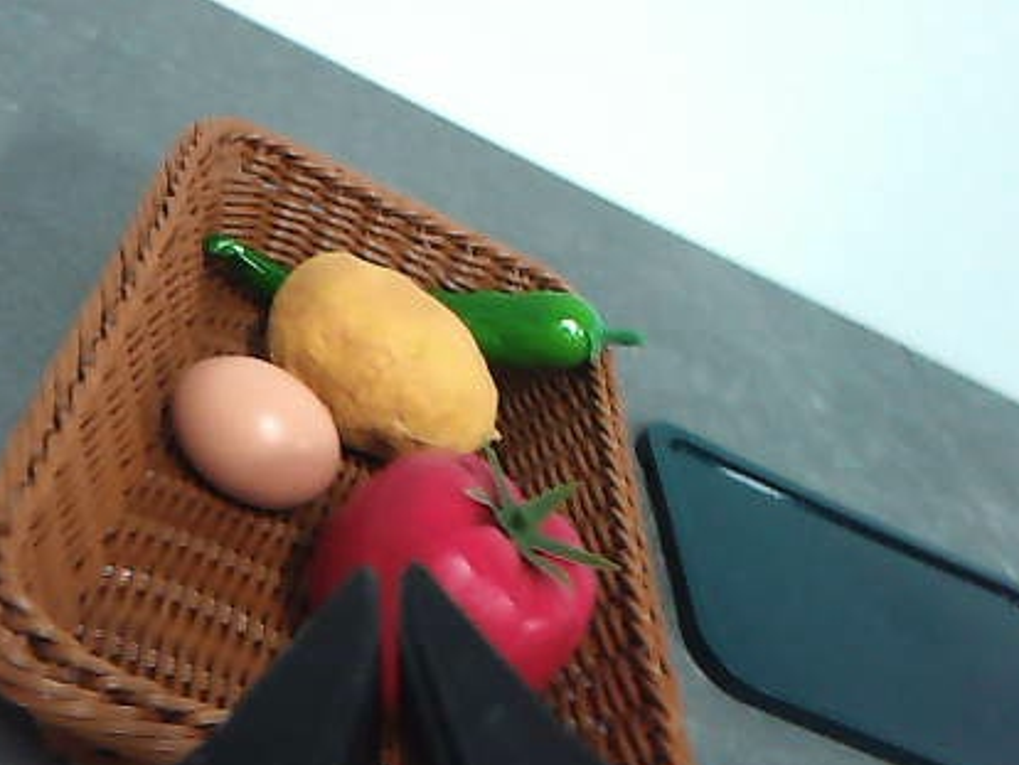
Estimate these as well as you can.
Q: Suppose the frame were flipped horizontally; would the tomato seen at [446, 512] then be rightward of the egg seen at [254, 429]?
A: no
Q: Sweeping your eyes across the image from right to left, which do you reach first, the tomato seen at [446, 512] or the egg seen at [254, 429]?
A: the tomato
